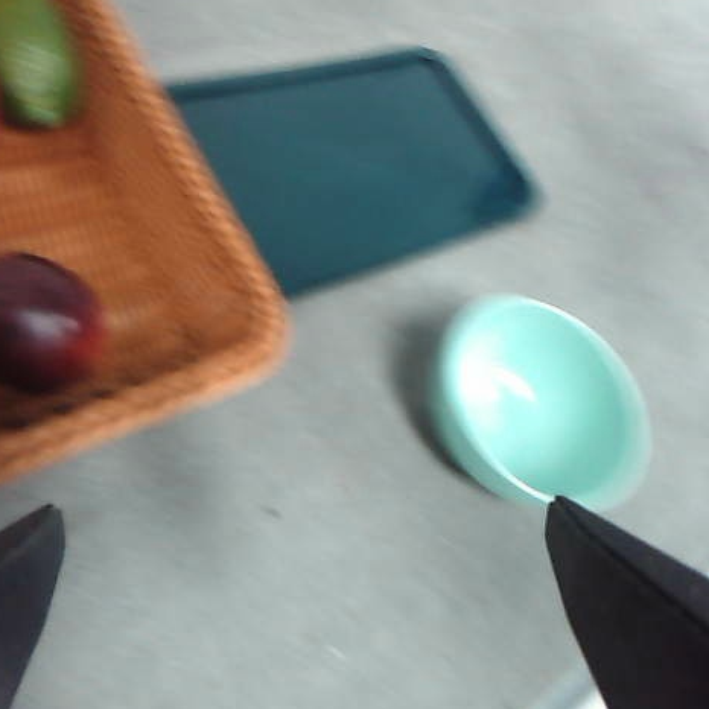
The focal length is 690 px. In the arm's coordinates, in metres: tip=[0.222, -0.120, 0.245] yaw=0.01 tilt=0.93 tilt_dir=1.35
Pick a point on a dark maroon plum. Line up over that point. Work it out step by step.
Dark maroon plum: pixel (31, 318)
Spot straight below the gripper: (165, 670)
Error right in the image: about -0.077 m
Error up in the image: about 0.123 m
Image right, in the arm's axes = (cos(yaw), sin(yaw)) = (cos(0.01), sin(0.01)) = (1.000, 0.010)
Image up, in the arm's axes = (-sin(yaw), cos(yaw)) = (-0.010, 1.000)
Move = error right * image right + error up * image up = -0.077 * (1.000, 0.010) + 0.123 * (-0.010, 1.000) = (-0.078, 0.122) m
Target = tip + move = (0.222, -0.120) + (-0.078, 0.122) = (0.144, 0.002) m
Length of the move = sqrt((-0.078)^2 + 0.122^2) = 0.145 m
Lined up to begin with (within 0.02 m)? 0.145 >= 0.02, so no
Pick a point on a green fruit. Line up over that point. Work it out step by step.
Green fruit: pixel (20, 26)
Spot straight below the gripper: (165, 670)
Error right in the image: about -0.113 m
Error up in the image: about 0.290 m
Image right, in the arm's axes = (cos(yaw), sin(yaw)) = (cos(0.01), sin(0.01)) = (1.000, 0.010)
Image up, in the arm's axes = (-sin(yaw), cos(yaw)) = (-0.010, 1.000)
Move = error right * image right + error up * image up = -0.113 * (1.000, 0.010) + 0.290 * (-0.010, 1.000) = (-0.116, 0.289) m
Target = tip + move = (0.222, -0.120) + (-0.116, 0.289) = (0.106, 0.169) m
Length of the move = sqrt((-0.116)^2 + 0.289^2) = 0.311 m
Lined up to begin with (within 0.02 m)? 0.311 >= 0.02, so no
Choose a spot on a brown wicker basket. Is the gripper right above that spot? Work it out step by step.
Brown wicker basket: pixel (111, 193)
Spot straight below the gripper: (165, 670)
Error right in the image: about -0.059 m
Error up in the image: about 0.243 m
Image right, in the arm's axes = (cos(yaw), sin(yaw)) = (cos(0.01), sin(0.01)) = (1.000, 0.010)
Image up, in the arm's axes = (-sin(yaw), cos(yaw)) = (-0.010, 1.000)
Move = error right * image right + error up * image up = -0.059 * (1.000, 0.010) + 0.243 * (-0.010, 1.000) = (-0.061, 0.242) m
Target = tip + move = (0.222, -0.120) + (-0.061, 0.242) = (0.161, 0.122) m
Length of the move = sqrt((-0.061)^2 + 0.242^2) = 0.250 m
Lined up (within 0.02 m)? 0.250 >= 0.02, so no
